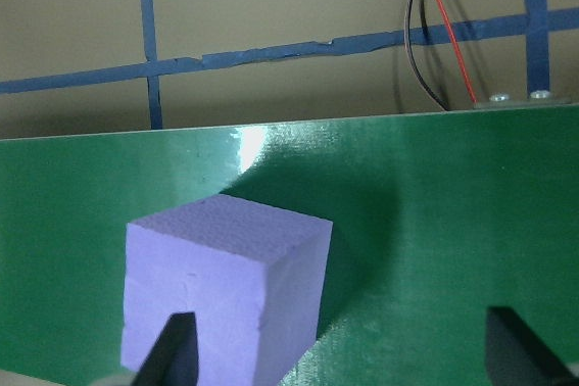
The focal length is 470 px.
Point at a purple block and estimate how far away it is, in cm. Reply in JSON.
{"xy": [238, 261], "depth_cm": 16.8}
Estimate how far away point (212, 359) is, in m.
0.177
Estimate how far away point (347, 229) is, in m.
0.207
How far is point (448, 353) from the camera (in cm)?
19.4
